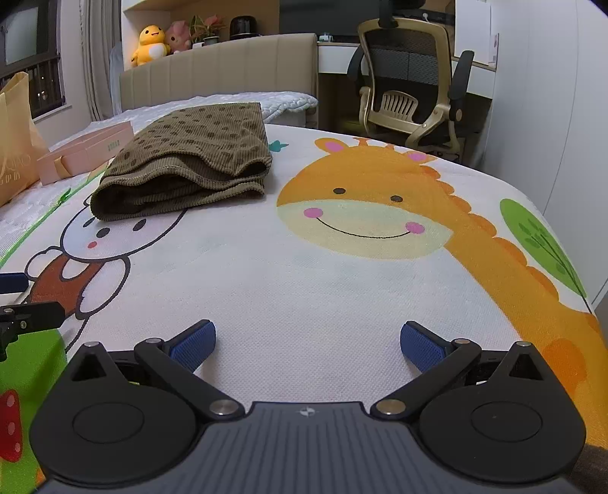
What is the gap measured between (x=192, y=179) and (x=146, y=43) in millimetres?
2174

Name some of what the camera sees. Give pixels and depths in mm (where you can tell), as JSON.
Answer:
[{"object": "paper bag", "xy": [15, 143]}, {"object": "mat", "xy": [304, 285], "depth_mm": 172}, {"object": "office chair", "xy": [409, 91], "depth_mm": 1045}]

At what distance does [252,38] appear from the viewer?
1.151 meters

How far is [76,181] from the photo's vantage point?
0.375m

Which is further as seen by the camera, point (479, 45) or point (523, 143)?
point (479, 45)

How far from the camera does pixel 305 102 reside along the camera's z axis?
1.104 metres

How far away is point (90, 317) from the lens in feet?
0.470

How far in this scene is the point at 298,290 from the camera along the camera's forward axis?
16.9 centimetres

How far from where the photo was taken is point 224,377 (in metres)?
0.122

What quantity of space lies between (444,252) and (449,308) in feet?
0.190

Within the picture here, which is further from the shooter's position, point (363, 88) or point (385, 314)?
point (363, 88)

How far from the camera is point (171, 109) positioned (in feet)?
3.474

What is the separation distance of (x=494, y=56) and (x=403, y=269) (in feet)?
5.111

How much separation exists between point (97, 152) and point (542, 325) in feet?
2.280

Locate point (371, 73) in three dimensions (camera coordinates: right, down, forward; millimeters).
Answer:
(296, -867, 1113)

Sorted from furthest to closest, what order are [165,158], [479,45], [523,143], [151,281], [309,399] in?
[479,45] → [523,143] → [165,158] → [151,281] → [309,399]

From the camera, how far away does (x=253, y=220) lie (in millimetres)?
232

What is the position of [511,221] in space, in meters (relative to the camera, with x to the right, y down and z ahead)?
(0.214, -0.038, 0.242)
